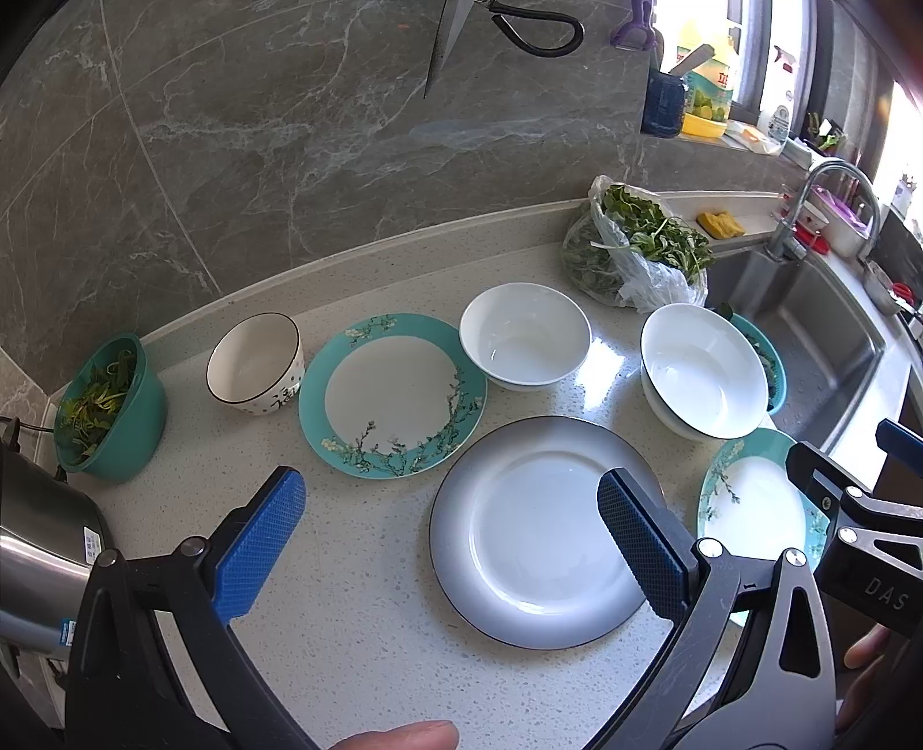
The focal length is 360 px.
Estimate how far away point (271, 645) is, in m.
0.216
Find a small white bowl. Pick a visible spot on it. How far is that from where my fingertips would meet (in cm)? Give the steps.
Where the fingertips would meet: pixel (451, 465), depth: about 13.1 cm
Small white bowl: pixel (526, 334), depth: about 37.7 cm
Ahead = object depth - fingertip depth = 37.7 - 13.1 = 24.6 cm
Right of the fingertips: about 8.1 cm
Down from the fingertips: about -7.5 cm
Distance = sqrt(ahead^2 + right^2 + down^2) = sqrt(24.6^2 + 8.1^2 + (-7.5)^2) = 27.0 cm
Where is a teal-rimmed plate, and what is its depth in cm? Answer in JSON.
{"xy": [392, 397], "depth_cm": 35.5}
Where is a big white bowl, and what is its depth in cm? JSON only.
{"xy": [703, 368], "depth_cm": 33.6}
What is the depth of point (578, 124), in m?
0.350
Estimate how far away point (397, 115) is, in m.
0.292
